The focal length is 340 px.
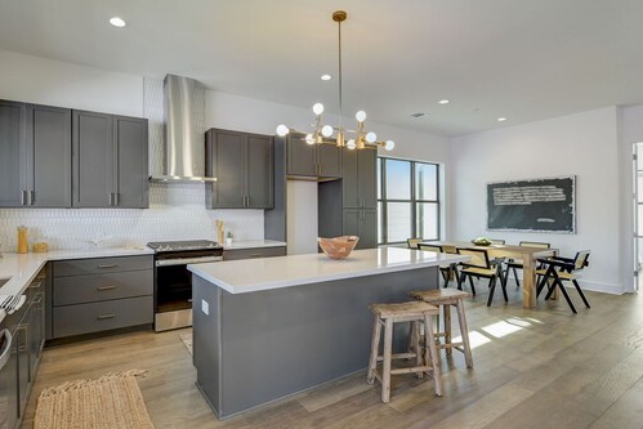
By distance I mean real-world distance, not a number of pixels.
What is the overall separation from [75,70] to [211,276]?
3275 millimetres

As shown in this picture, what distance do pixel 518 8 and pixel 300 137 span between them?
2.73 m

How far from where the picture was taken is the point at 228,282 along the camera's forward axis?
6.25 ft

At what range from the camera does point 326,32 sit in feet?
10.3

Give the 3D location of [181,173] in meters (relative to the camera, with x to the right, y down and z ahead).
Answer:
(-1.70, -0.50, 3.97)

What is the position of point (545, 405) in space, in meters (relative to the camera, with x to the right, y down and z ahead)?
(1.49, 1.28, 2.45)

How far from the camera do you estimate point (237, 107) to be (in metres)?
4.80

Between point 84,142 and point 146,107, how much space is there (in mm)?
891

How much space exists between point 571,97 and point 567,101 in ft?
0.65

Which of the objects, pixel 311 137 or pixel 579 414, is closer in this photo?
pixel 579 414

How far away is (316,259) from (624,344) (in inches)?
125

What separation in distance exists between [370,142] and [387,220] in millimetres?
3872

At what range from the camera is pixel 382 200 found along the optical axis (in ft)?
22.8

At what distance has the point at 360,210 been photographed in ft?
17.6

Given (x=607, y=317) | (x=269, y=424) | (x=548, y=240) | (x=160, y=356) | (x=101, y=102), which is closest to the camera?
(x=269, y=424)

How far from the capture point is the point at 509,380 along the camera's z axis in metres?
2.78

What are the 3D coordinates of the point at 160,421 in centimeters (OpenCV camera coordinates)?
(-102, 130, 209)

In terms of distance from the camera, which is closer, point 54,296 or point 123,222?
point 54,296

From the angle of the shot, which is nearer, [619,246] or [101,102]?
[101,102]

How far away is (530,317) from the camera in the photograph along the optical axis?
14.7 ft

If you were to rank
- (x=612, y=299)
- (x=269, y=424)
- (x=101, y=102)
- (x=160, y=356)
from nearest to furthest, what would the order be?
1. (x=269, y=424)
2. (x=160, y=356)
3. (x=101, y=102)
4. (x=612, y=299)

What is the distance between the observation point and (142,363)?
2861 mm

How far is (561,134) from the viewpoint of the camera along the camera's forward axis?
20.8ft
